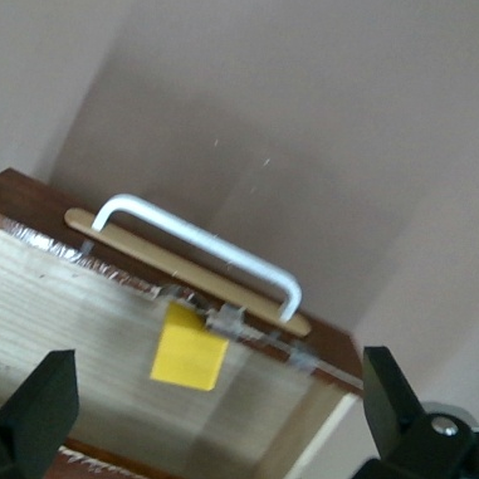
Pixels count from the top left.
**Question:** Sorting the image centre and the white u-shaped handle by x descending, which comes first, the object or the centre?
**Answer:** the centre

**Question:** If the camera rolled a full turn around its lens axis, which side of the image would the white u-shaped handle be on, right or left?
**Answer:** left

